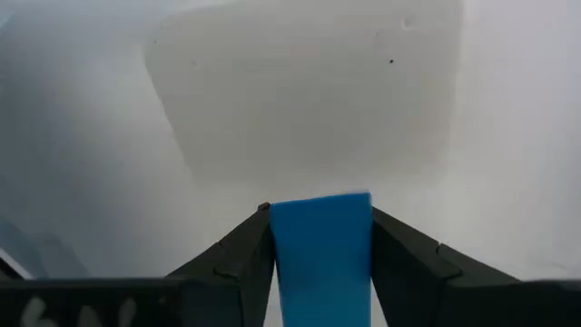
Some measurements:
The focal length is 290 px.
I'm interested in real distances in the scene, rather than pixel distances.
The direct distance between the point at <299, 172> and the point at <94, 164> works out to 3 in.
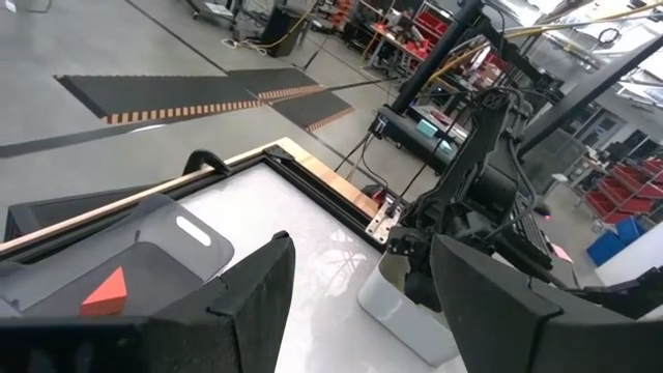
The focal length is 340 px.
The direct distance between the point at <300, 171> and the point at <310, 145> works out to 81 in.
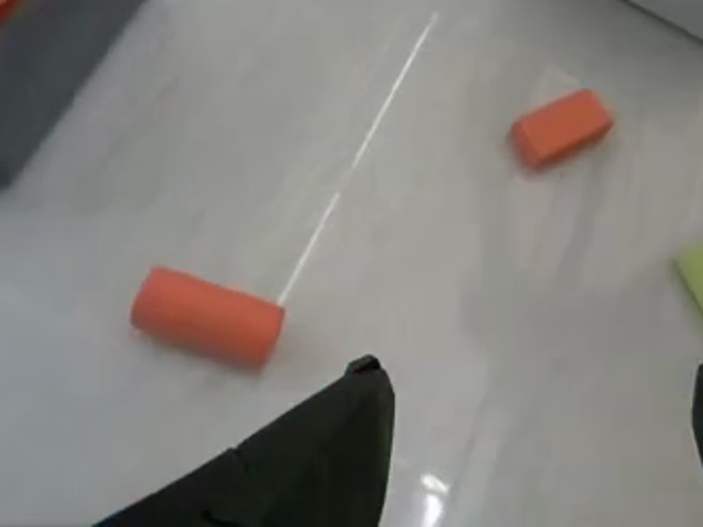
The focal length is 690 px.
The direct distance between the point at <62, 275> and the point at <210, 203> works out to 3 in.
